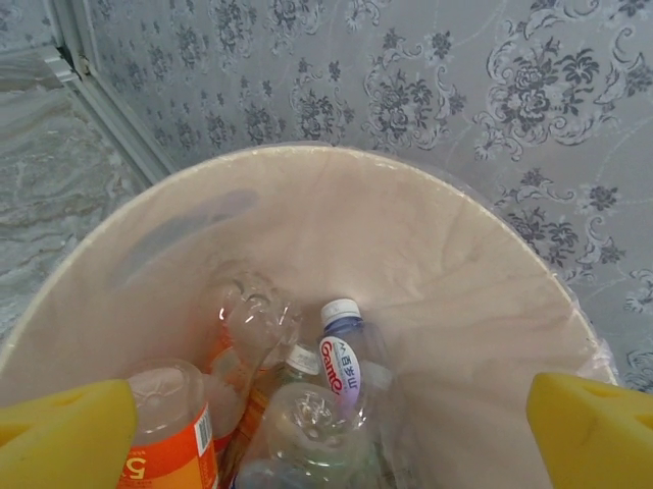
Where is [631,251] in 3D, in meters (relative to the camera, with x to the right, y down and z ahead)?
(0.153, 0.003, 0.200)

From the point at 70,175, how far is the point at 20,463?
49.6 centimetres

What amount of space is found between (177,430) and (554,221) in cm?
23.4

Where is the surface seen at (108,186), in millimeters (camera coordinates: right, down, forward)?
(-264, -70, 477)

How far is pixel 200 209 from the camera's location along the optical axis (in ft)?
0.652

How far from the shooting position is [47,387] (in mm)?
148

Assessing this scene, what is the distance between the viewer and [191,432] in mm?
213

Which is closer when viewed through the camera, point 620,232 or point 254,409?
point 620,232

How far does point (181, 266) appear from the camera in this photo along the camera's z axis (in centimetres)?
23.0

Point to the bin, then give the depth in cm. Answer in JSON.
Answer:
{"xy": [408, 234], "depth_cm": 25.7}

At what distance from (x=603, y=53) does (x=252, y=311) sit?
0.255 meters

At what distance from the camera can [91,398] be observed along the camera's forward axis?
0.079m

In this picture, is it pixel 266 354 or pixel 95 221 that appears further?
pixel 95 221

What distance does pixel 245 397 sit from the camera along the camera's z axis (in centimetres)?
31.6

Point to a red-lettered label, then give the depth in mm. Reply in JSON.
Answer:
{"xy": [342, 362], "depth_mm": 298}

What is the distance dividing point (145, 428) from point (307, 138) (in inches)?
9.56

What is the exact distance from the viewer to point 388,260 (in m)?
0.282

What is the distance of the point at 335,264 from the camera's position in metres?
0.299
